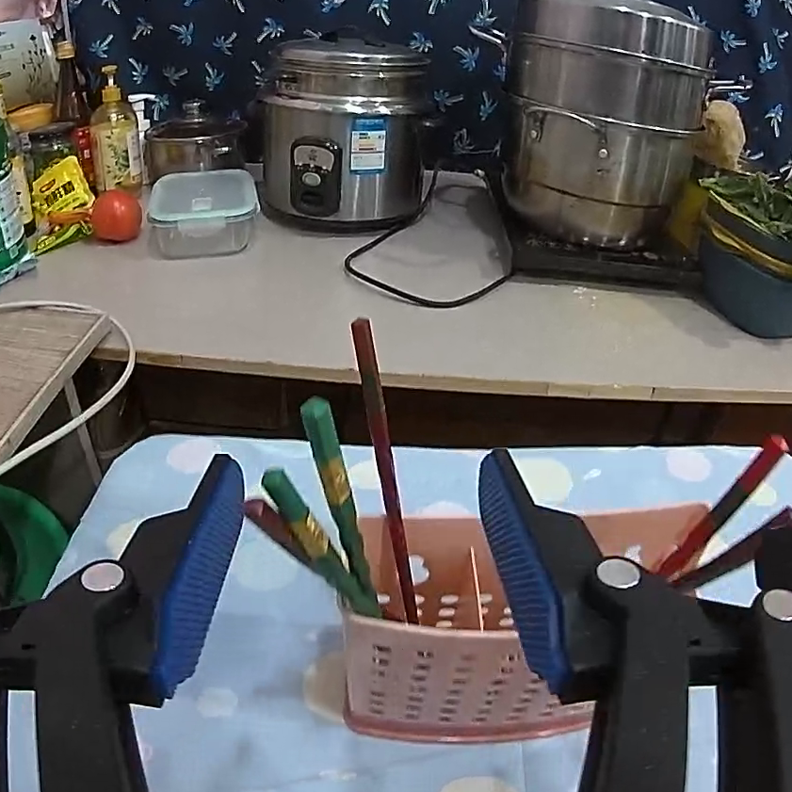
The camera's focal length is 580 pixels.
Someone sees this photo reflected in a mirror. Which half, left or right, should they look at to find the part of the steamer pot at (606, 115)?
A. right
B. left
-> B
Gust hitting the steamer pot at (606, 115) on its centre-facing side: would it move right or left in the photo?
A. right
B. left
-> A
